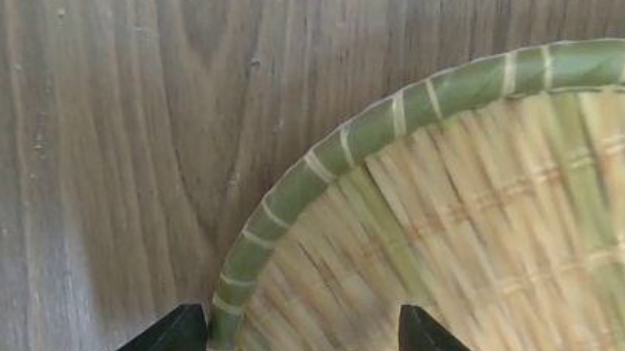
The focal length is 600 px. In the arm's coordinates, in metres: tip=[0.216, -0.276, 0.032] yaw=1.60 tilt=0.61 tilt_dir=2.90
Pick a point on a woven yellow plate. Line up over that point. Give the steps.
Woven yellow plate: pixel (593, 205)
Spot straight below the gripper: (294, 303)
Error right in the picture ≈ 0.079 m
Error up in the picture ≈ 0.025 m
Picture right, in the arm's axes = (cos(yaw), sin(yaw)) = (cos(1.60), sin(1.60)) = (-0.029, 1.000)
Picture up, in the arm's axes = (-sin(yaw), cos(yaw)) = (-1.000, -0.029)
Move = error right · picture right + error up · picture up = 0.079 · (-0.029, 1.000) + 0.025 · (-1.000, -0.029) = (-0.027, 0.078) m
New position = tip + move = (0.216, -0.276) + (-0.027, 0.078) = (0.189, -0.198) m
Length of the move = √((-0.027)² + 0.078²) = 0.083 m
Lined up already (within 0.02 m)? 0.083 ≥ 0.02, so no
